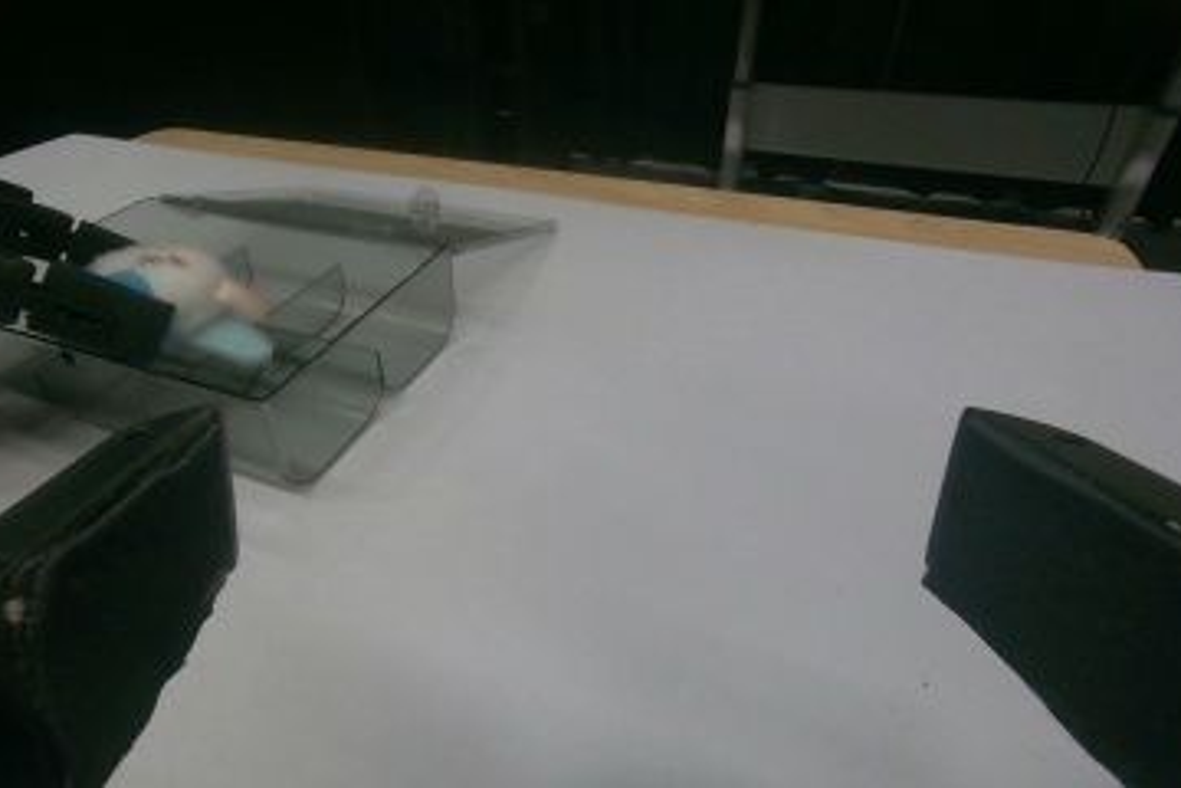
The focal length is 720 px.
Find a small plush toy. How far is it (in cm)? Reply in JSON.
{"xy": [168, 270], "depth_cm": 25.3}
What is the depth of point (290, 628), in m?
0.21
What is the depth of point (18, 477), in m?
0.26
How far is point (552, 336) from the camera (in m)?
0.33
